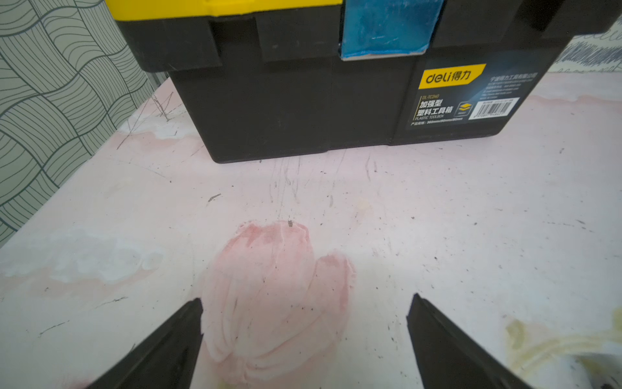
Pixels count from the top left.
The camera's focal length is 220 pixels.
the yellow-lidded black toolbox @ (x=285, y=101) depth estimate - 7.6 in.
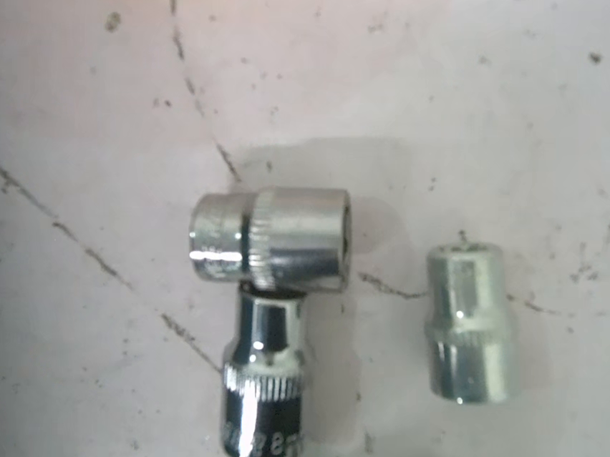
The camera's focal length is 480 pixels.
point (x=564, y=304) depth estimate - 3.4 in.
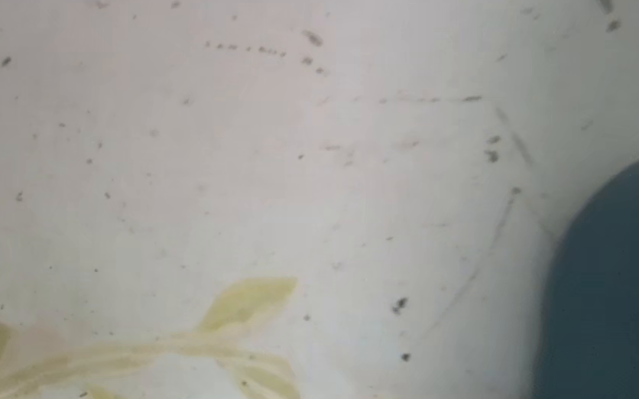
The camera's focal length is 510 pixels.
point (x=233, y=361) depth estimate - 5.6 in.
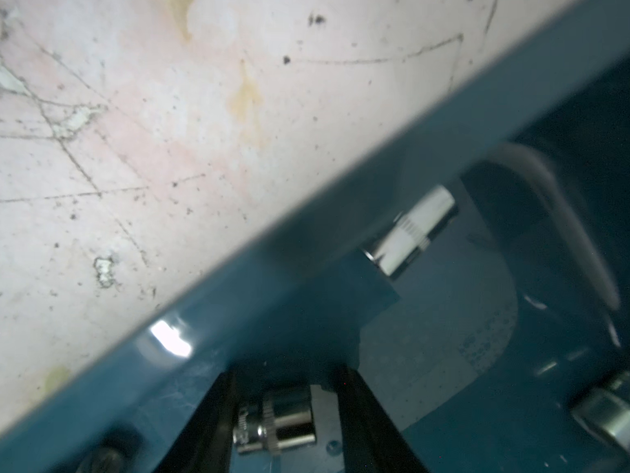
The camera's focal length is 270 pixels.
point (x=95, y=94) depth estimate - 3.0 in.
